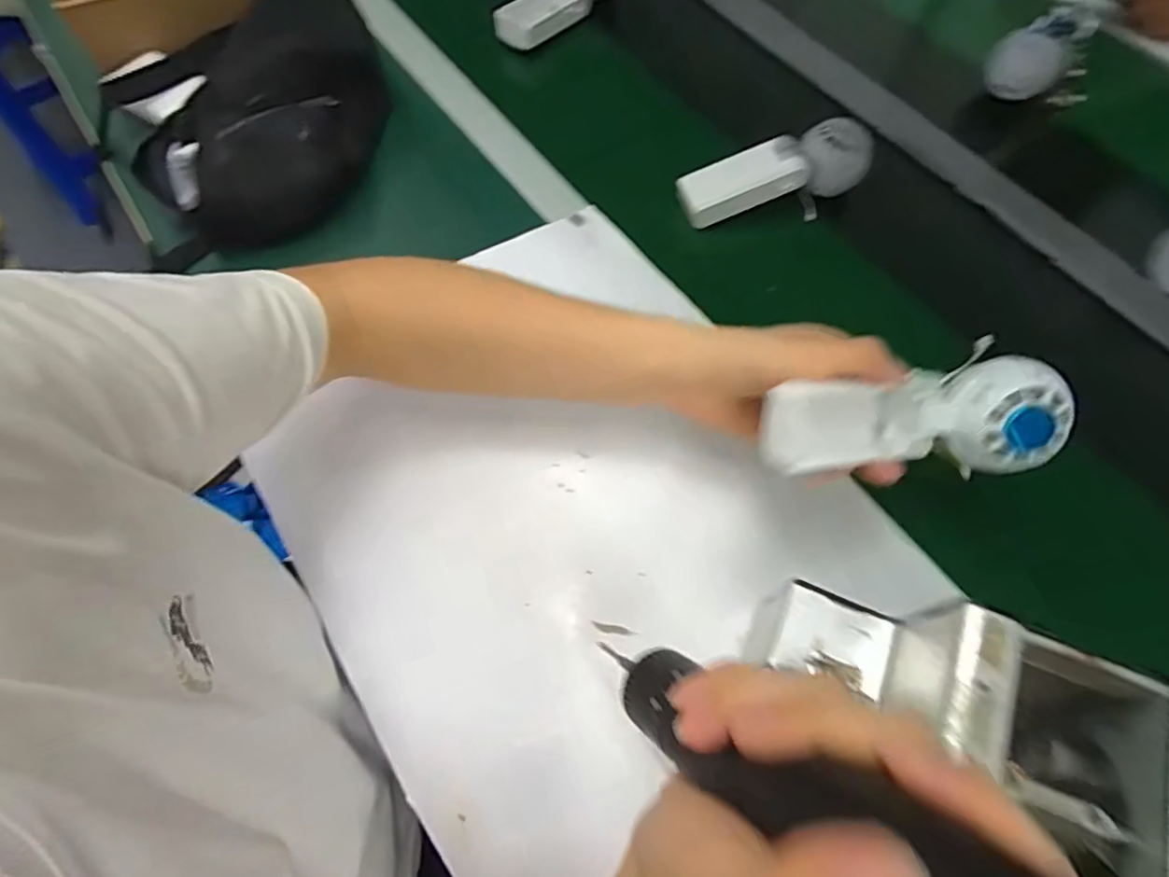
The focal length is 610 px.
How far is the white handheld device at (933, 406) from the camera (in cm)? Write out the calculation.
Endpoints: (759, 421), (1075, 402)
Real size ~ 18.0 cm
Apparent size = sqrt((1075 - 759)**2 + (421 - 402)**2) = 317 px
Depth = focal length * real size / apparent size = 610 * 18.0 / 317 = 34.6 cm
